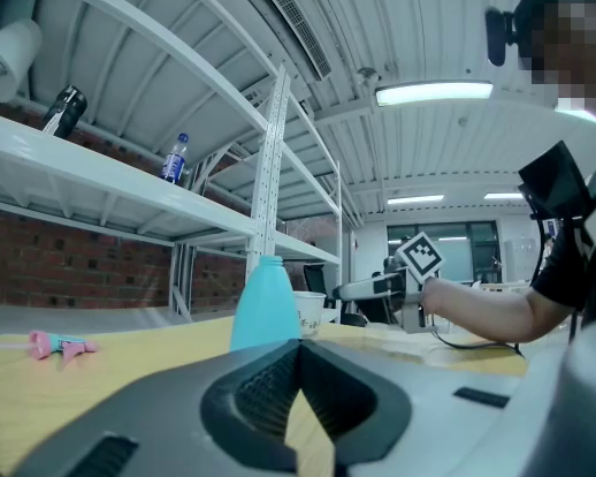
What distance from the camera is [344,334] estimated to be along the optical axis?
0.330 m

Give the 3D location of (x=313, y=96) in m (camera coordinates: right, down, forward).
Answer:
(0.169, -1.669, 1.746)

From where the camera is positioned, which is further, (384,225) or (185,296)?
(384,225)

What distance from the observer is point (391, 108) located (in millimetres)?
1567

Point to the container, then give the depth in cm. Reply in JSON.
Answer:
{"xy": [262, 303], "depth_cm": 15.7}

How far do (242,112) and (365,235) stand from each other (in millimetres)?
5079

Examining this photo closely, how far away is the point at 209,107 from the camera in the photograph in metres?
0.533

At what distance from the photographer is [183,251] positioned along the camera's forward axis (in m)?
0.842

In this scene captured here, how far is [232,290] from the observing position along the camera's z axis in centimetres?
121.4

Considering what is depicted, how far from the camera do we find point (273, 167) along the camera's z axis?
662 millimetres

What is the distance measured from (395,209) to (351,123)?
338.4 centimetres

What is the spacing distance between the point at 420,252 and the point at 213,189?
3.875 ft

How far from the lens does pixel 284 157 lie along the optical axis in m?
0.780

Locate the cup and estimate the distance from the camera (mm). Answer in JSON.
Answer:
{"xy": [306, 310], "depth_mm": 283}

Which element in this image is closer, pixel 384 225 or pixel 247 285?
pixel 247 285

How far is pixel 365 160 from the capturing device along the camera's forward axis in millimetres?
2824

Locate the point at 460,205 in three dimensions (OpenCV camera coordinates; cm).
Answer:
(454.0, -102.1, 378.2)

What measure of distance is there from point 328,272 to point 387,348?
80.25 inches
